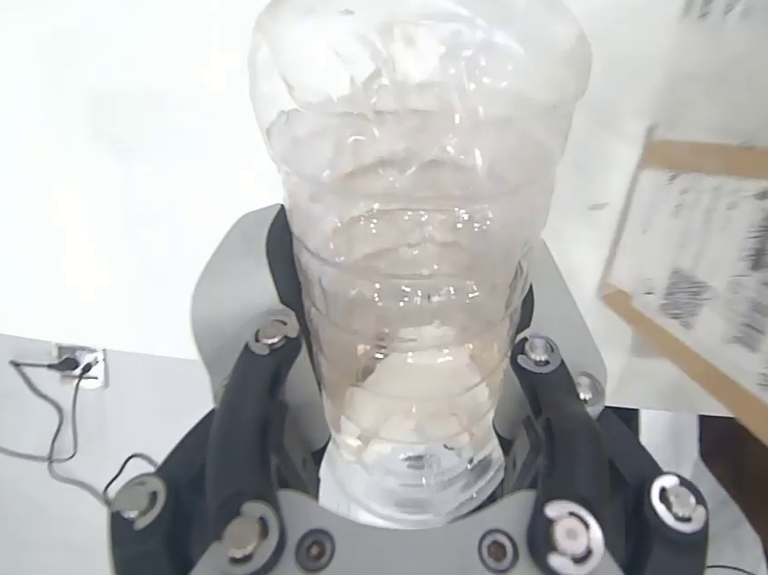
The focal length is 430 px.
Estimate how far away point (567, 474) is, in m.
0.07
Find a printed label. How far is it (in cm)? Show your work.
Position in the image: (739, 267)
Endpoints: (687, 343), (761, 180)
Size in pixels = √((761 - 687)² + (343 - 180)²) = 179 px
Real size ≈ 8.3 cm
Distance from the camera = focal length × real size / size in pixels = 430 × 8.3 / 179 = 19.9 cm
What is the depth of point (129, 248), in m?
0.27
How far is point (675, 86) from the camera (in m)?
0.25
